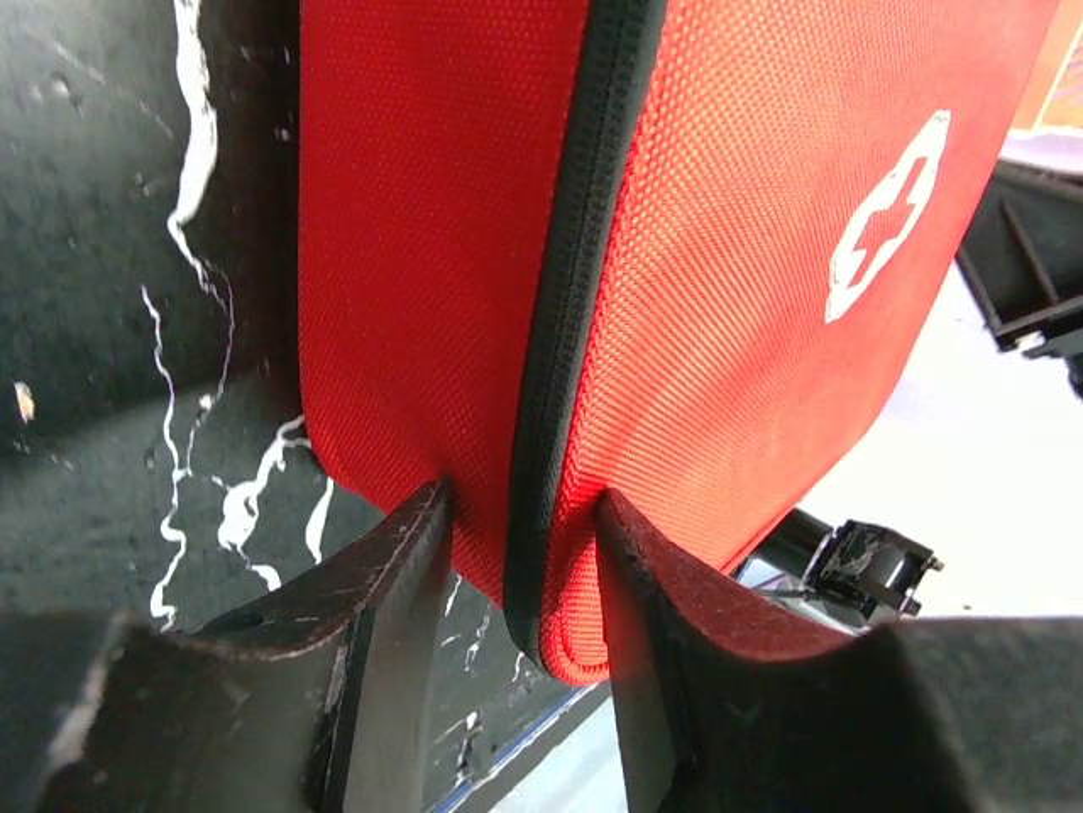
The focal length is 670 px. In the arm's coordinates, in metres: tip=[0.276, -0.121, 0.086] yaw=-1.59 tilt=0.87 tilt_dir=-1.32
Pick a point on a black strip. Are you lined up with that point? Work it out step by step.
Black strip: at (621, 38)
Where the gripper would land if it went straight down: (336, 376)
Error right in the picture ≈ 0.004 m
Error up in the picture ≈ 0.092 m
Picture right, in the arm's axes = (cos(yaw), sin(yaw)) = (cos(-1.59), sin(-1.59)) = (-0.019, -1.000)
Picture up, in the arm's axes = (-sin(yaw), cos(yaw)) = (1.000, -0.019)
Move = error right × picture right + error up × picture up = 0.004 × (-0.019, -1.000) + 0.092 × (1.000, -0.019) = (0.092, -0.006) m
Goal = tip + move = (0.276, -0.121) + (0.092, -0.006) = (0.368, -0.127) m
Length of the move = √(0.092² + (-0.006)²) = 0.092 m
Lined up (within 0.02 m)? 0.092 ≥ 0.02, so no
